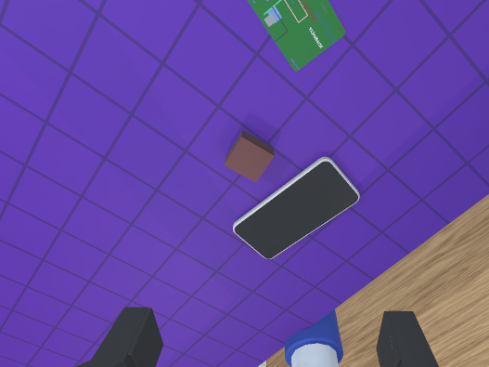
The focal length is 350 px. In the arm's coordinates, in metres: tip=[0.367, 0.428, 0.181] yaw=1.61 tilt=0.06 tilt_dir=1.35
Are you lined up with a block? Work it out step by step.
Block: pixel (250, 156)
Where the gripper would land: (269, 114)
Offset right in the picture ≈ -0.020 m
Offset up in the picture ≈ -0.036 m
Picture right, in the arm's axes = (cos(yaw), sin(yaw)) = (cos(1.61), sin(1.61)) = (-0.039, 0.999)
Picture up, in the arm's axes = (-sin(yaw), cos(yaw)) = (-0.999, -0.039)
Move = offset right × picture right + offset up × picture up = -0.020 × (-0.039, 0.999) + (-0.036) × (-0.999, -0.039) = (0.037, -0.019) m
Target = tip + move = (0.367, 0.428) + (0.037, -0.019) = (0.404, 0.409) m
Length of the move = √(0.037² + (-0.019)²) = 0.042 m
Lined up (within 0.02 m)? 0.042 ≥ 0.02, so no
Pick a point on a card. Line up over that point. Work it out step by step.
Card: pixel (299, 25)
Where the gripper would land: (269, 114)
Offset right in the picture ≈ 0.028 m
Offset up in the picture ≈ 0.076 m
Picture right, in the arm's axes = (cos(yaw), sin(yaw)) = (cos(1.61), sin(1.61)) = (-0.039, 0.999)
Picture up, in the arm's axes = (-sin(yaw), cos(yaw)) = (-0.999, -0.039)
Move = offset right × picture right + offset up × picture up = 0.028 × (-0.039, 0.999) + 0.076 × (-0.999, -0.039) = (-0.077, 0.025) m
Target = tip + move = (0.367, 0.428) + (-0.077, 0.025) = (0.290, 0.453) m
Length of the move = √((-0.077)² + 0.025²) = 0.081 m
Lined up already (within 0.02 m)? 0.081 ≥ 0.02, so no
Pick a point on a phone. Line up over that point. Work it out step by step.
Phone: pixel (297, 208)
Where the gripper would land: (269, 114)
Offset right in the picture ≈ 0.028 m
Offset up in the picture ≈ -0.105 m
Picture right, in the arm's axes = (cos(yaw), sin(yaw)) = (cos(1.61), sin(1.61)) = (-0.039, 0.999)
Picture up, in the arm's axes = (-sin(yaw), cos(yaw)) = (-0.999, -0.039)
Move = offset right × picture right + offset up × picture up = 0.028 × (-0.039, 0.999) + (-0.105) × (-0.999, -0.039) = (0.104, 0.032) m
Target = tip + move = (0.367, 0.428) + (0.104, 0.032) = (0.471, 0.460) m
Length of the move = √(0.104² + 0.032²) = 0.109 m
Lined up already (within 0.02 m)? 0.109 ≥ 0.02, so no
